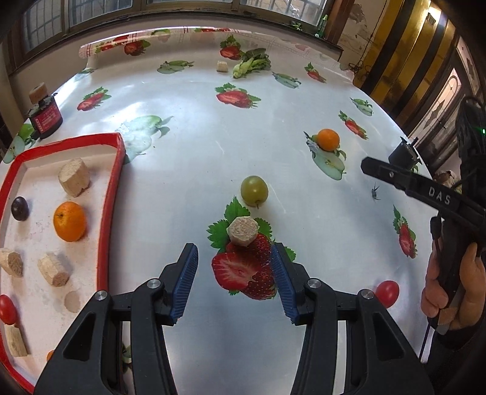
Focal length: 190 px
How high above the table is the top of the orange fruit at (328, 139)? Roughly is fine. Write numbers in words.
twenty-seven millimetres
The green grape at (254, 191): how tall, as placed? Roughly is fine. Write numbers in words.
twenty-two millimetres
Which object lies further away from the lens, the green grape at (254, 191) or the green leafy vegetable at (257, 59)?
the green leafy vegetable
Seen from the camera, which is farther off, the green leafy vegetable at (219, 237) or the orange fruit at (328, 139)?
the orange fruit
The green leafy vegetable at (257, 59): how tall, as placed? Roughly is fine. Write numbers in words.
forty-five millimetres
